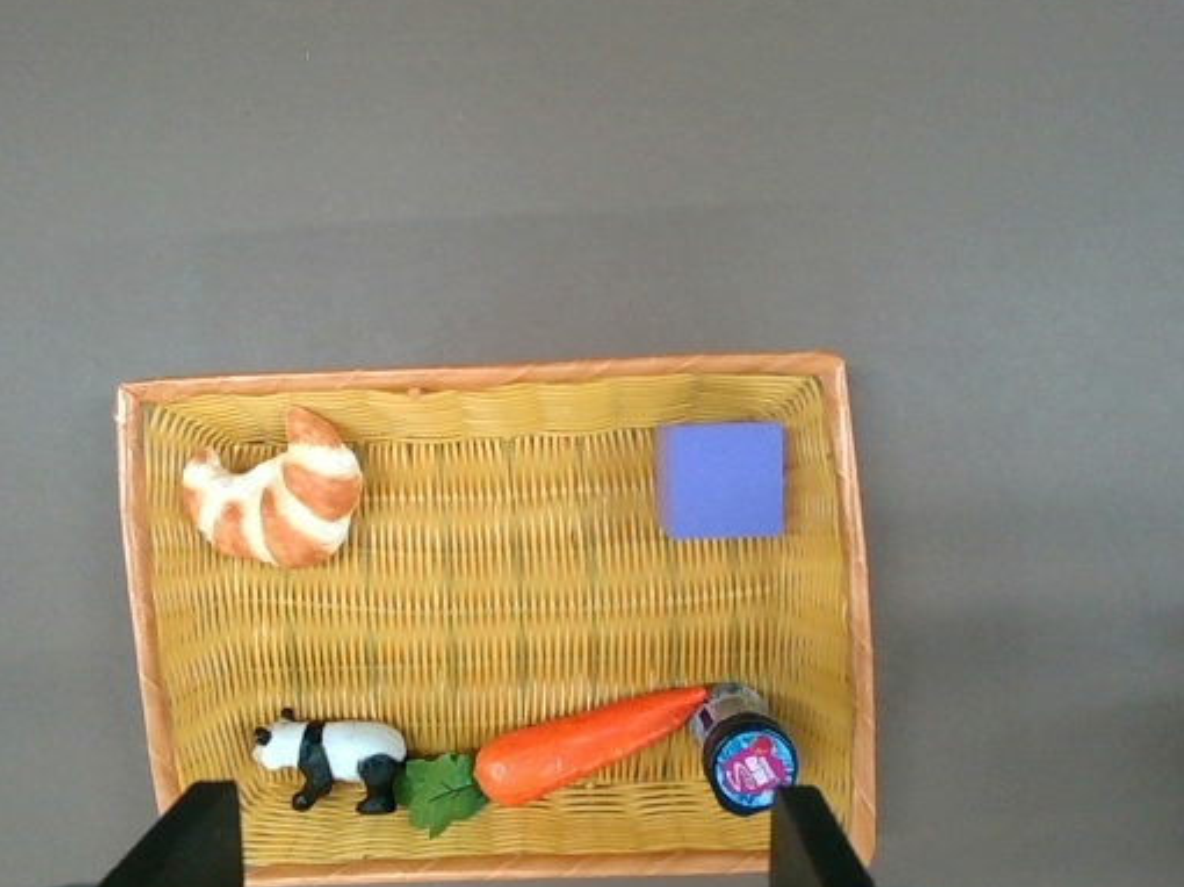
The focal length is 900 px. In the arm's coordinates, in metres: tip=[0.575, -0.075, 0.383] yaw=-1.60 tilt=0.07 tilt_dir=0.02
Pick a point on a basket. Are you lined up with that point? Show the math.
Basket: at (504, 590)
Spot straight below the gripper: (549, 588)
Error right in the image ≈ -0.026 m
Error up in the image ≈ -0.001 m
Image right, in the arm's axes = (cos(yaw), sin(yaw)) = (cos(-1.60), sin(-1.60)) = (-0.029, -1.000)
Image up, in the arm's axes = (-sin(yaw), cos(yaw)) = (1.000, -0.029)
Move = error right × image right + error up × image up = -0.026 × (-0.029, -1.000) + (-0.001) × (1.000, -0.029) = (0.000, 0.026) m
Target = tip + move = (0.575, -0.075) + (0.000, 0.026) = (0.575, -0.049) m
Distance to move = √(0.000² + 0.026²) = 0.026 m
Lined up (within 0.02 m)? 0.026 ≥ 0.02, so no
